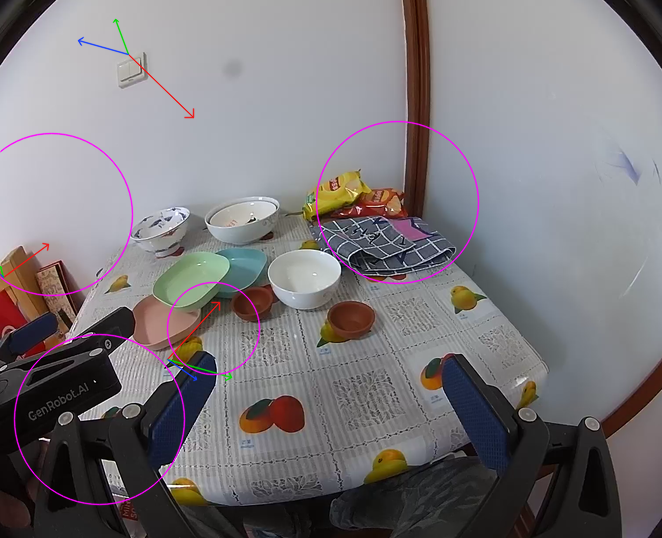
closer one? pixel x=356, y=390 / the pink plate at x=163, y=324 Pixel x=356, y=390, I think.
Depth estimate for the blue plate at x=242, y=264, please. That's 552 millimeters.
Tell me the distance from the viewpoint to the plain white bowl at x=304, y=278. Roughly 489 millimeters.
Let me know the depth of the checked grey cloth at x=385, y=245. Looks like 570 millimeters.
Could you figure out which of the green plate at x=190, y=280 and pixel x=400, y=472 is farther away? Farther: the green plate at x=190, y=280
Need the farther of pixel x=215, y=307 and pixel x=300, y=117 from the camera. Pixel x=300, y=117 is more distant.
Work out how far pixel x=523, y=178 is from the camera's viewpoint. 435 millimeters from the camera.
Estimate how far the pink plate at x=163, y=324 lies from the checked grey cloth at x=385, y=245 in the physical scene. ~470 millimeters
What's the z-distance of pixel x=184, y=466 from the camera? It's about 226 millimeters away.
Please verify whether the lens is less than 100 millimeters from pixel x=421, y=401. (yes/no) no
